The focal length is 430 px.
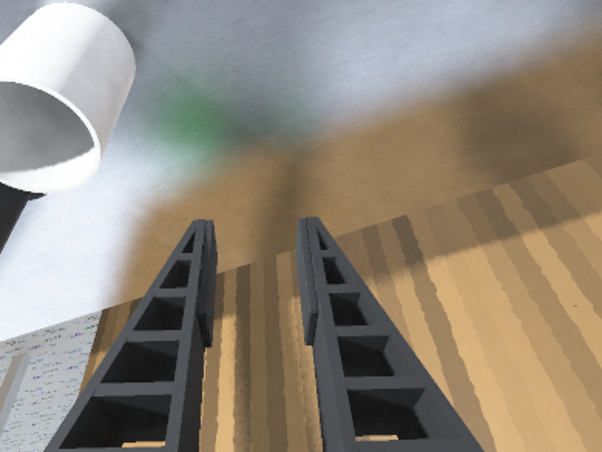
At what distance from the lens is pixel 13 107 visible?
0.909ft

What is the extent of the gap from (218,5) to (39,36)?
120mm

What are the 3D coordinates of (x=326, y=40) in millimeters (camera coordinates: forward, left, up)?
(317, -18, 141)

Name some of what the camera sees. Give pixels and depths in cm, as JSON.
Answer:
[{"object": "mug", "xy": [34, 121], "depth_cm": 29.1}]

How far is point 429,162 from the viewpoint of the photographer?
41.8 cm

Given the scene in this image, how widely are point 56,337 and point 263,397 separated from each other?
199.9cm

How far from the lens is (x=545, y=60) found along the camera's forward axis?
0.350 meters

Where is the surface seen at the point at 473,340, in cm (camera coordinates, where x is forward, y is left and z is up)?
(59.7, -21.6, -14.3)

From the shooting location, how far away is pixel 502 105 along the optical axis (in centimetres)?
37.8

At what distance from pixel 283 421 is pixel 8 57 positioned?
55.4cm

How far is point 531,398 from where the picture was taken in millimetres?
537

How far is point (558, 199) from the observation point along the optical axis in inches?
26.57

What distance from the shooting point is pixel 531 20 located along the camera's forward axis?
32.4 centimetres

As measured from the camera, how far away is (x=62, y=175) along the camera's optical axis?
0.270 m
